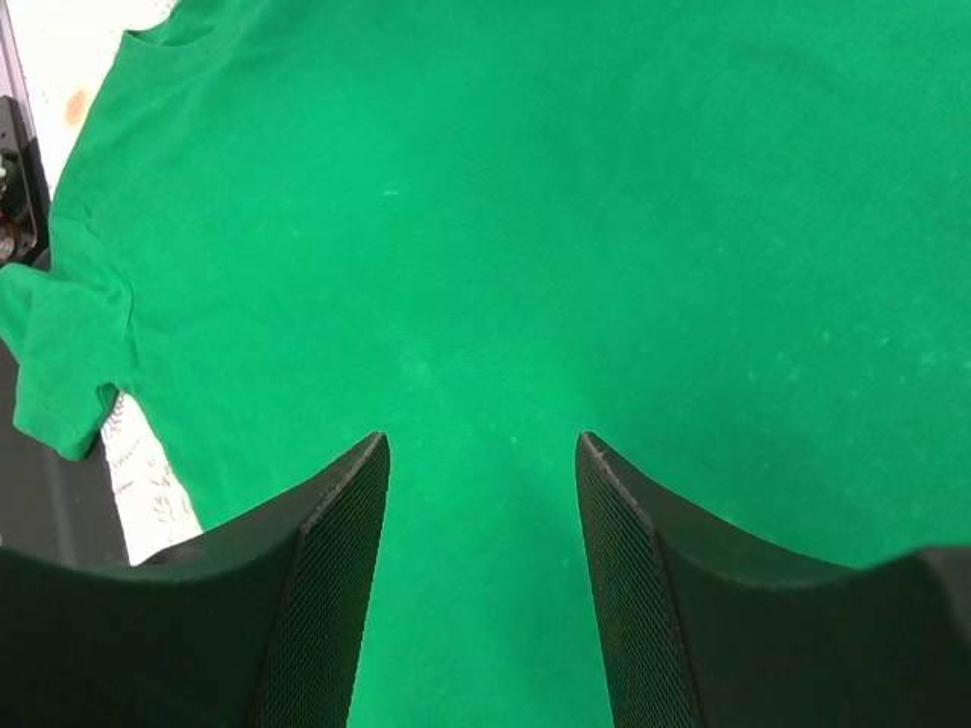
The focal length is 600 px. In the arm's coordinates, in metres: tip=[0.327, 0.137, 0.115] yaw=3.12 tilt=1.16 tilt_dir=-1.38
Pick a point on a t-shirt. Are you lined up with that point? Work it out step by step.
T-shirt: at (480, 231)
Going straight down, the gripper lands at: (593, 473)
Error right in the image ~ -0.048 m
Error up in the image ~ 0.115 m
Image right, in the arm's axes = (cos(yaw), sin(yaw)) = (cos(3.12), sin(3.12)) = (-1.000, 0.022)
Image up, in the arm's axes = (-sin(yaw), cos(yaw)) = (-0.022, -1.000)
Move = error right * image right + error up * image up = -0.048 * (-1.000, 0.022) + 0.115 * (-0.022, -1.000) = (0.045, -0.116) m
Goal = tip + move = (0.327, 0.137) + (0.045, -0.116) = (0.372, 0.021) m
Length of the move = sqrt(0.045**2 + (-0.116)**2) = 0.124 m
Lined up (within 0.02 m)? 0.124 >= 0.02, so no
